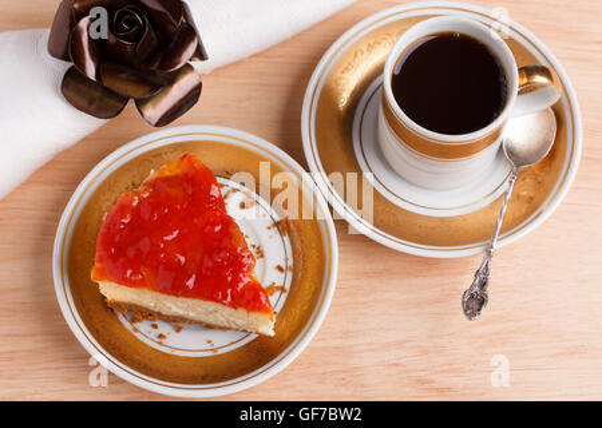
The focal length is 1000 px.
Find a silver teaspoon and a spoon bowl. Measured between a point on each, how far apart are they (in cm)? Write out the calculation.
Silver teaspoon: pixel (521, 157), depth ≈ 46.3 cm
Spoon bowl: pixel (530, 138), depth ≈ 46.2 cm
Offset in the image plane ≈ 1.0 cm
Depth offset = 46.3 − 46.2 = 0.1 cm
Distance = √(offset in the image plane² + depth offset²) = √(1.0² + 0.1²) = 1.0 cm
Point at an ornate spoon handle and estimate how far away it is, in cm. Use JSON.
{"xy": [483, 272], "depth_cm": 46.3}
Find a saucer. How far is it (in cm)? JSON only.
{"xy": [270, 249], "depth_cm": 47.0}
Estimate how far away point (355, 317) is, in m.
0.471
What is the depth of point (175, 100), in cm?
46.3
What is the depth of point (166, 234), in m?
0.457
